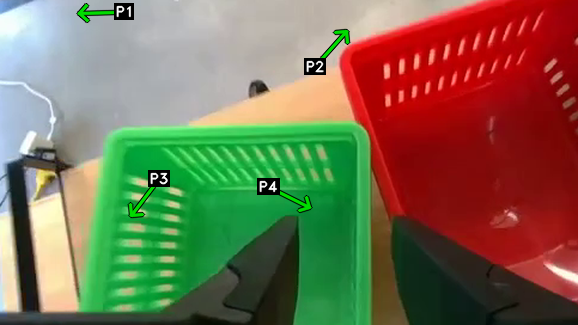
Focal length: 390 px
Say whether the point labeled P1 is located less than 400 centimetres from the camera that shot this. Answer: Yes
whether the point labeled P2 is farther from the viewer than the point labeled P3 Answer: Yes
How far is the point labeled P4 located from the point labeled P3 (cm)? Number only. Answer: 9.0
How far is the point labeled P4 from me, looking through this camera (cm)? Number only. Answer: 21.5
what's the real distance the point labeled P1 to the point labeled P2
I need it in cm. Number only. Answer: 108.8
